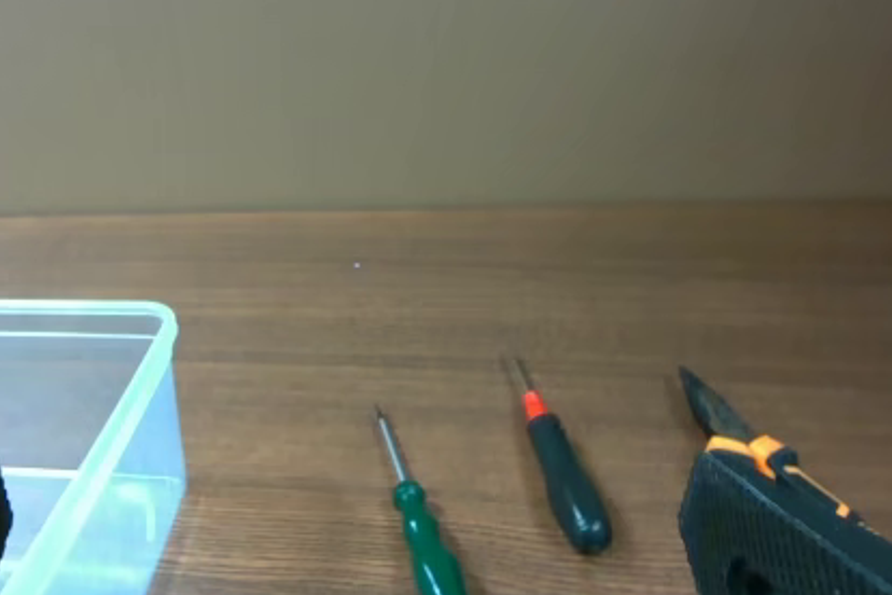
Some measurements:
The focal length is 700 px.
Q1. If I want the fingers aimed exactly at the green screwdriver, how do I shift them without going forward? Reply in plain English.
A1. To point right at the green screwdriver, I need to shift 1.4 in to the right and 6.6 in down.

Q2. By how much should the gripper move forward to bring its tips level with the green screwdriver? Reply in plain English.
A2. For the fingertips to be even with the green screwdriver, the arm must advance 4.8 in.

